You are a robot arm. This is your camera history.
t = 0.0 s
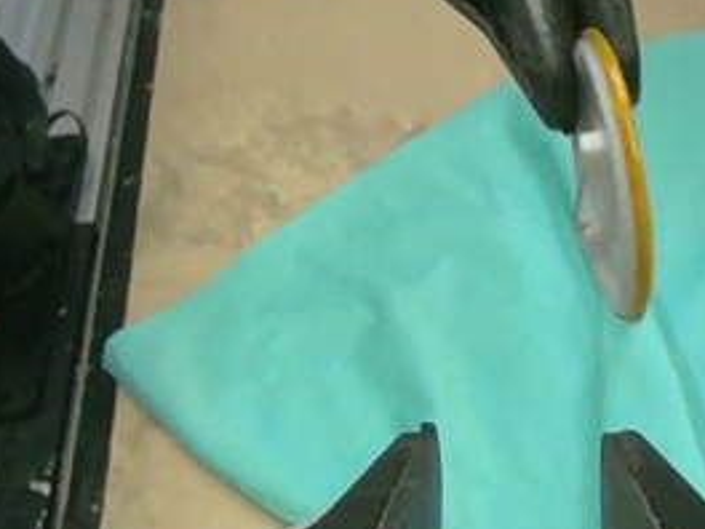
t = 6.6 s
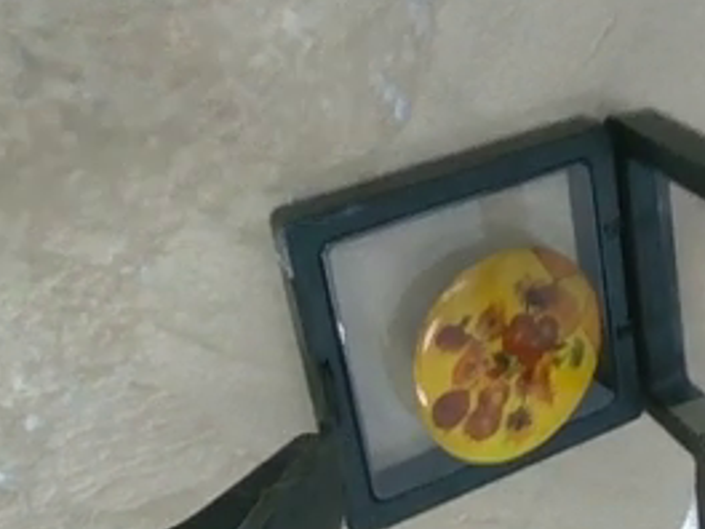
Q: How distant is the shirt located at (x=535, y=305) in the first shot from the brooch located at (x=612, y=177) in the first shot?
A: 45.0 centimetres or so.
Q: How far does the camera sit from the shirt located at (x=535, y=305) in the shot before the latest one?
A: Estimated at 60.2 centimetres.
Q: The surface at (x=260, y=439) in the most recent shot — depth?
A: I'd say 23.4 centimetres.
